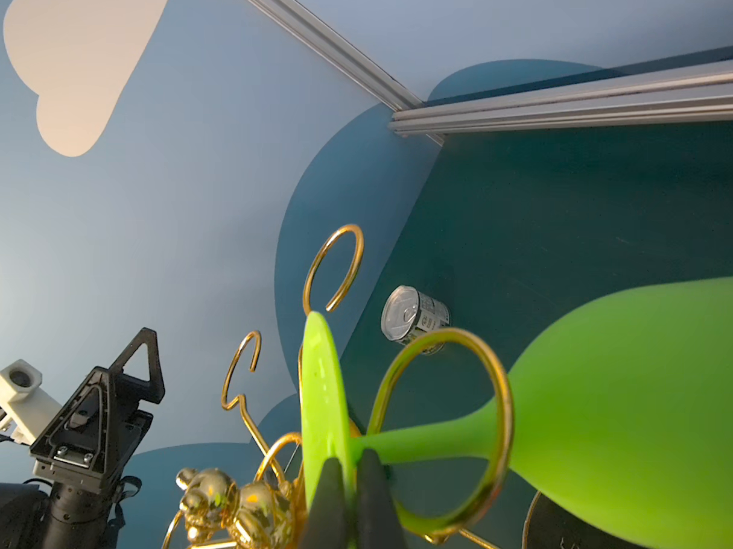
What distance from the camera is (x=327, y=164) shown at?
2.380ft

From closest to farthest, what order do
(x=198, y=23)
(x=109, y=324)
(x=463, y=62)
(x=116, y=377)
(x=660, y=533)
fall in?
1. (x=660, y=533)
2. (x=116, y=377)
3. (x=463, y=62)
4. (x=198, y=23)
5. (x=109, y=324)

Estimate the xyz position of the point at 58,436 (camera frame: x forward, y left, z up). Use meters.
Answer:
(0.354, 0.275, -0.133)

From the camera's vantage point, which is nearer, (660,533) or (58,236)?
(660,533)

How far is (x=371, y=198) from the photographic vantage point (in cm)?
77.6

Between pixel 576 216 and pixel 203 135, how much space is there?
547 mm

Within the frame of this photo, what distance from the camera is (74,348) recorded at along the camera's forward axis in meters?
0.64

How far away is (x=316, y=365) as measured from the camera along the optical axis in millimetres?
111

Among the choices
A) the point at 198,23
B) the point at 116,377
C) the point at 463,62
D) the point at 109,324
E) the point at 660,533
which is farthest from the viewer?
the point at 109,324

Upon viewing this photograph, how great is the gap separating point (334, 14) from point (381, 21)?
0.09 metres

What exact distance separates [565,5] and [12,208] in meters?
0.74

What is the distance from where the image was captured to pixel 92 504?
0.39 metres

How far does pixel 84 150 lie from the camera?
22.47 inches

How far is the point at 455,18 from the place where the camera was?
465 mm

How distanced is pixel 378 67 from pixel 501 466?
0.69 m

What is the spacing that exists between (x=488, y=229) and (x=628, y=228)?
0.18 m

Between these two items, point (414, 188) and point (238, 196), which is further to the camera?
point (414, 188)

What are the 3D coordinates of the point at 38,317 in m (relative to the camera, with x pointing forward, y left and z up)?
(0.606, 0.514, -0.062)

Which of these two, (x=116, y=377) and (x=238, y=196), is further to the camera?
(x=238, y=196)

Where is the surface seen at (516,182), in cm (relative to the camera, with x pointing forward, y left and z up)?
(56.1, -20.2, 12.0)

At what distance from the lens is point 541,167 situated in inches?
21.00

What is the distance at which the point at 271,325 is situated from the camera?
76.6cm

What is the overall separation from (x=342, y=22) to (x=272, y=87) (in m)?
0.15
